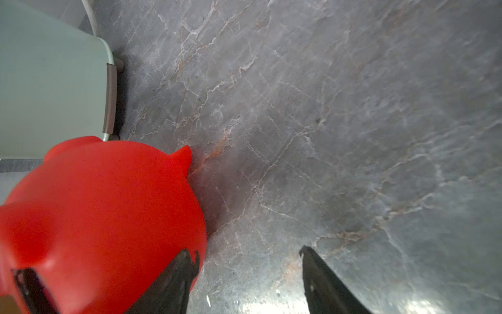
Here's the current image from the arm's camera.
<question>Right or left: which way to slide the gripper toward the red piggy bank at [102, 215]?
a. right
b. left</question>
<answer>b.</answer>
